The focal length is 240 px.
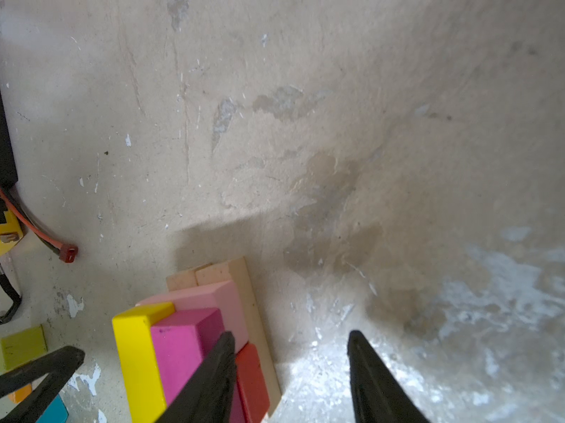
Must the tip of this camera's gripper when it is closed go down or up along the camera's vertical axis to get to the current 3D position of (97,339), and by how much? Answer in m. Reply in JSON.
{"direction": "down", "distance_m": 0.056}

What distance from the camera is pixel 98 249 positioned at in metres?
0.203

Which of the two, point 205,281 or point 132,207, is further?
point 132,207

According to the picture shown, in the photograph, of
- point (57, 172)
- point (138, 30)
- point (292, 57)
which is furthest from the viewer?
point (57, 172)

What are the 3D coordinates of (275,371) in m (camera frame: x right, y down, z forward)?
(-0.003, 0.082, 0.131)

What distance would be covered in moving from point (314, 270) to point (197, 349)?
0.059m

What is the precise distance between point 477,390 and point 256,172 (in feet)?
0.420

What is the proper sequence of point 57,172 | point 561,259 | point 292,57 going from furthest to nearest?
1. point 57,172
2. point 292,57
3. point 561,259

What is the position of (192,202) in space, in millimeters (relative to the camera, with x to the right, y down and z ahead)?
(-55, -5, 150)

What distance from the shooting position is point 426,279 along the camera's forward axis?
0.312 ft

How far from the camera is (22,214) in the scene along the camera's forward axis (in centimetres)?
25.6

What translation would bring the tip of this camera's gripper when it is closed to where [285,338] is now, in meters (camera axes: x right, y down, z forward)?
(0.000, 0.013, 0.033)

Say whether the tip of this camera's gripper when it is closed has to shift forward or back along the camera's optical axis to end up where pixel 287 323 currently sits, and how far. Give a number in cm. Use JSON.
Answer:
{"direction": "forward", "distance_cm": 3.1}

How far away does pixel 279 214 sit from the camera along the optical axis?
123 millimetres

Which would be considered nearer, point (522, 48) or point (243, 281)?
point (522, 48)

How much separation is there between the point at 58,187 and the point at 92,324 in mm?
120

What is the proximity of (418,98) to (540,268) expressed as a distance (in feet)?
0.231

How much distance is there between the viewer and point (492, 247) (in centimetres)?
8.5

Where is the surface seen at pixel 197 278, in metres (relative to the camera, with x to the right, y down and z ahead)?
(-0.046, 0.034, 0.132)

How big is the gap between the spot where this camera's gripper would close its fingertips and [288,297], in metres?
0.031

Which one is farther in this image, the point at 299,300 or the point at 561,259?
the point at 299,300

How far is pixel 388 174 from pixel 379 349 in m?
0.072

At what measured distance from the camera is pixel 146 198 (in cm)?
17.0

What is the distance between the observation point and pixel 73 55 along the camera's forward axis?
19.8 centimetres

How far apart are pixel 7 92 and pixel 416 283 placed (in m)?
0.407

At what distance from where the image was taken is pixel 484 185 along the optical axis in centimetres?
8.4

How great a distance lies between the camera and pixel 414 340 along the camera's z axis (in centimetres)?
9.9
